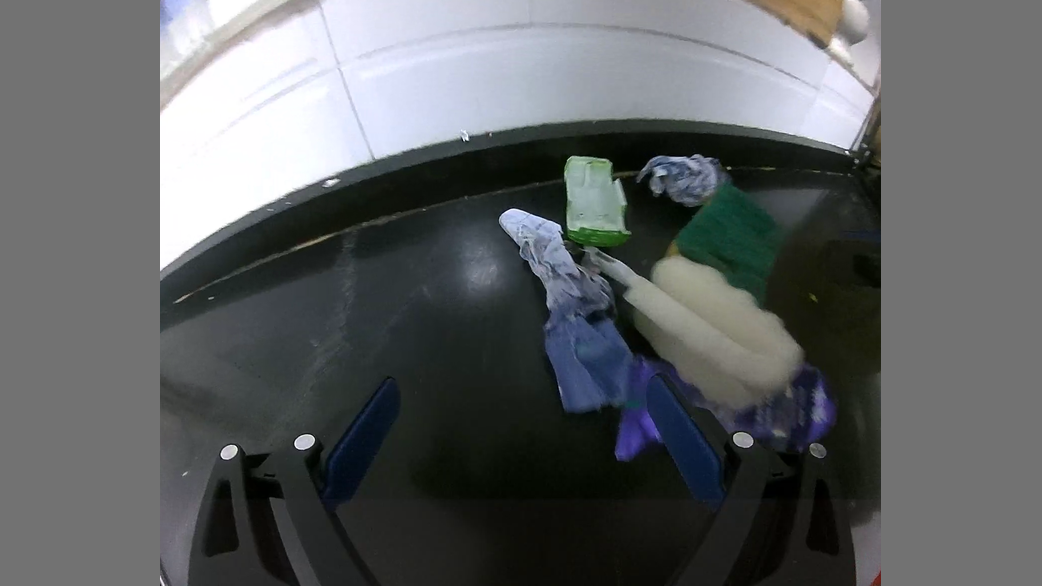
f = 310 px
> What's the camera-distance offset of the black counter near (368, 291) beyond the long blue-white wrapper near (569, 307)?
roughly 1.5 inches
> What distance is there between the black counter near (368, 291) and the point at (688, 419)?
roughly 7.2 inches
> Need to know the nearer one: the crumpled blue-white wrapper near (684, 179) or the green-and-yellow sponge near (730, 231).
the green-and-yellow sponge
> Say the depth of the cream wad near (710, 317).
roughly 4.4 inches
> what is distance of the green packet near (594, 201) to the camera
roughly 7.0 inches
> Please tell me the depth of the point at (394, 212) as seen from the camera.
roughly 7.8 inches
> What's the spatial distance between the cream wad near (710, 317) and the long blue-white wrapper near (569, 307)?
roughly 2.5 inches
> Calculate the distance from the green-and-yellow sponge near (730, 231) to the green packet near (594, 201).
roughly 3.5 inches
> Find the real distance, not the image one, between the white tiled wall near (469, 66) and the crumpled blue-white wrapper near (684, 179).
roughly 6.2 inches
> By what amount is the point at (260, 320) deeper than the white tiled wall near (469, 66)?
roughly 1.3 inches
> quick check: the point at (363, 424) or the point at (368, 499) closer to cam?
the point at (363, 424)
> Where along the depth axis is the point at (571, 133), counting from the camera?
roughly 7.1 inches
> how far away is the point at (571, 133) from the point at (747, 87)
roughly 6.8 inches
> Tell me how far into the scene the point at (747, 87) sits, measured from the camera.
roughly 6.3 inches
